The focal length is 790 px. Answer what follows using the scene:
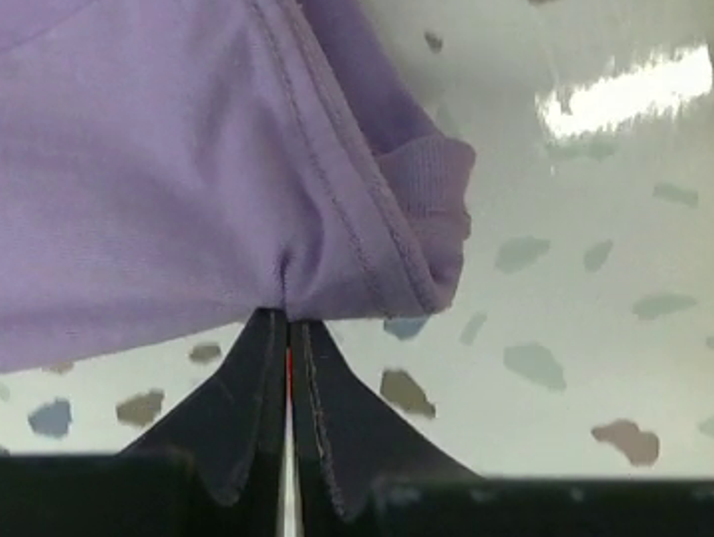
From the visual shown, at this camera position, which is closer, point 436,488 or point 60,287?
point 436,488

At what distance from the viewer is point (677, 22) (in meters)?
0.176

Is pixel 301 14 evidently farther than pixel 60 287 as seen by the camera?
No

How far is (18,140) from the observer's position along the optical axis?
0.194 m

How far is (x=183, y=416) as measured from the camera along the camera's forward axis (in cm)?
9.1

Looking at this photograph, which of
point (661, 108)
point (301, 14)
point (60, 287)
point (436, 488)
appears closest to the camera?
point (436, 488)

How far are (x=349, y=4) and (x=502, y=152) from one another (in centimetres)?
5.2

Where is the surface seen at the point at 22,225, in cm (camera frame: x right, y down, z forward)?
(-8.9, -1.1, 20.1)

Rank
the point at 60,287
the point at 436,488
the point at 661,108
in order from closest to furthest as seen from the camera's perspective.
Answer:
the point at 436,488 < the point at 661,108 < the point at 60,287

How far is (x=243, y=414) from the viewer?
0.302ft

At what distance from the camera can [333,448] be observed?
82 mm

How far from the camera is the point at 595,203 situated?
0.196m

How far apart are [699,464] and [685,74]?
0.110 m

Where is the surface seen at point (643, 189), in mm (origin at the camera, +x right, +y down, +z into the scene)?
(69, -19, 194)

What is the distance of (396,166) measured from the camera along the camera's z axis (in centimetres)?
17.6

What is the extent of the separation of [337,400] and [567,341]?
0.426ft

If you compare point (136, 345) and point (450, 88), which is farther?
point (136, 345)

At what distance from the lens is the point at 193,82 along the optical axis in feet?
0.582

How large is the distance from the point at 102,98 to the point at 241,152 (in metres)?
0.040

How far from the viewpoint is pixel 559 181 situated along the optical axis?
0.195 metres

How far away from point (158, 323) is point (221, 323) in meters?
0.017

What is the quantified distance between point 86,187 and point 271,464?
135mm

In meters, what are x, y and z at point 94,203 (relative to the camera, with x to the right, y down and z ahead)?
(-0.067, -0.017, 0.196)
